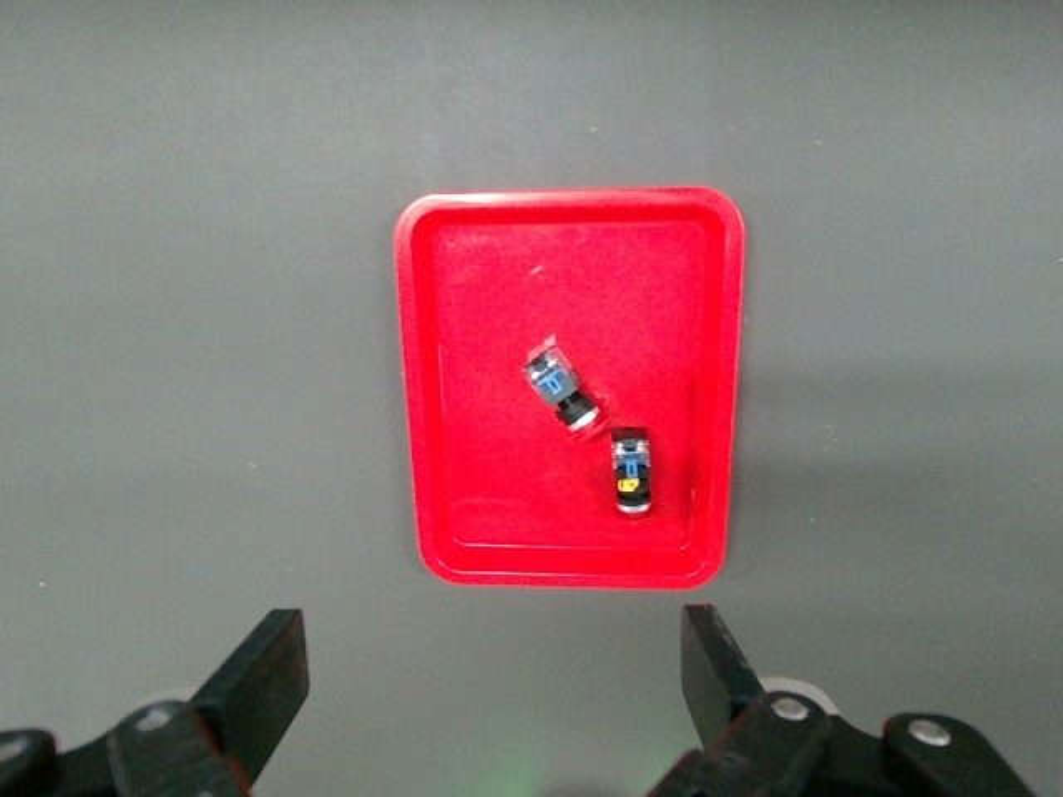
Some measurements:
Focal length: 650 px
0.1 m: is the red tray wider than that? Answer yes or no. Yes
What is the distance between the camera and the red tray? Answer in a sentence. The distance from the camera to the red tray comes out to 0.516 m.
